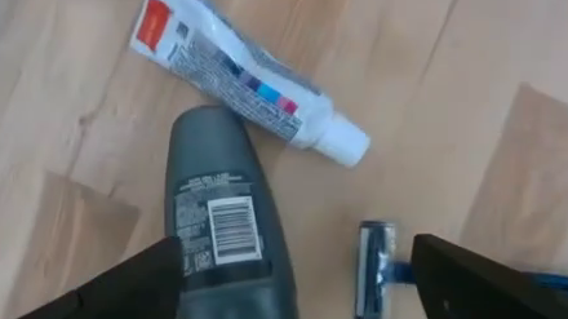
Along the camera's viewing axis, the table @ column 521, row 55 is 19 cm out.
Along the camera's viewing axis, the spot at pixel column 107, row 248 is 16 cm out.
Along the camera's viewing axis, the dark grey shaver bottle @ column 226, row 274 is 13 cm out.
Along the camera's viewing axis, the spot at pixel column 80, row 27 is 16 cm out.
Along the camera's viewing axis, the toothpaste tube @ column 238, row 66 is 15 cm out.
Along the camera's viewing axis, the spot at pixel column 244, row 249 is 14 cm out.
